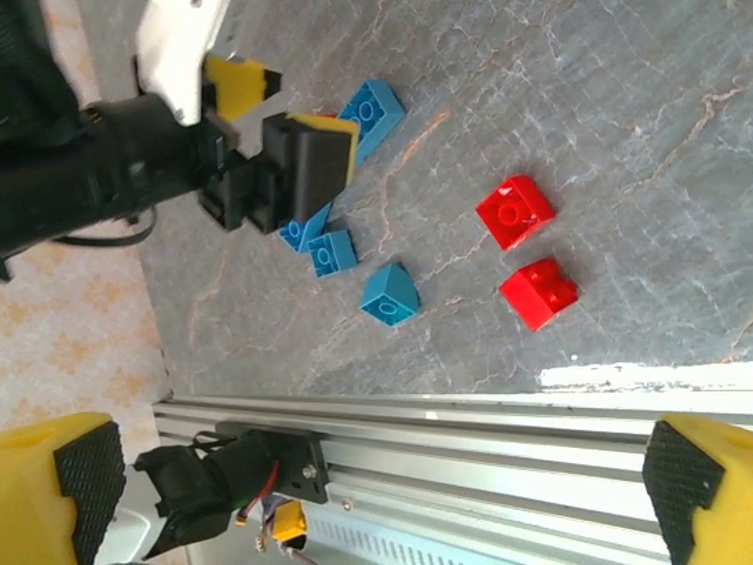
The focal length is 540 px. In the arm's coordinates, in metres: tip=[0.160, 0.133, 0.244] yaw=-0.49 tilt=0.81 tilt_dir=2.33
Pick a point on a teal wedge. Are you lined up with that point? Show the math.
Teal wedge: at (390, 294)
Where the gripper would land, going straight down: (729, 226)
Error right in the image ≈ -0.194 m
Error up in the image ≈ -0.075 m
Image right, in the arm's axes = (cos(yaw), sin(yaw)) = (cos(-0.49), sin(-0.49)) = (0.882, -0.471)
Image up, in the arm's axes = (-sin(yaw), cos(yaw)) = (0.471, 0.882)
Move = error right × image right + error up × image up = -0.194 × (0.882, -0.471) + (-0.075) × (0.471, 0.882) = (-0.206, 0.025) m
Goal = tip + move = (0.160, 0.133) + (-0.206, 0.025) = (-0.046, 0.158) m
Distance to move = √((-0.206)² + 0.025²) = 0.208 m
Lined up (within 0.02 m)? 0.208 ≥ 0.02, so no
